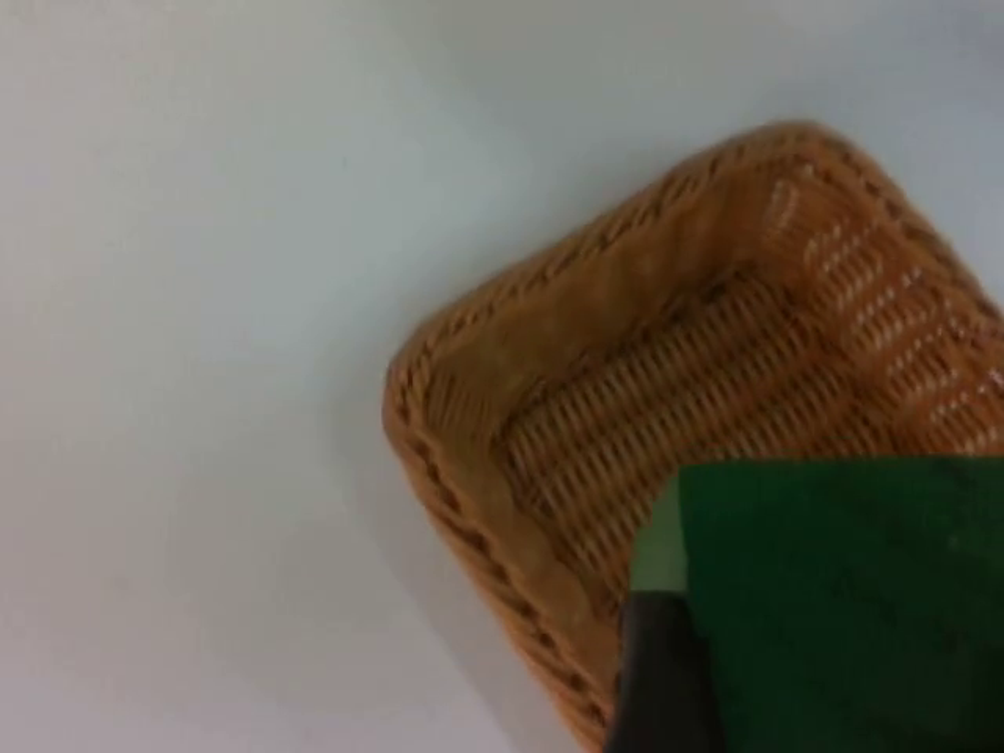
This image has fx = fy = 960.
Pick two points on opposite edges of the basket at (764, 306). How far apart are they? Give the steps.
True span ~ 19.5 cm
Opposite edges: (466, 569), (929, 226)
Span in pixels = sqrt((929 - 466)**2 + (569 - 226)**2) = 576 px
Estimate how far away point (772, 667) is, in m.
0.10
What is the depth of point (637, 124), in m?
0.40
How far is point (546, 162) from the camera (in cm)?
39.7
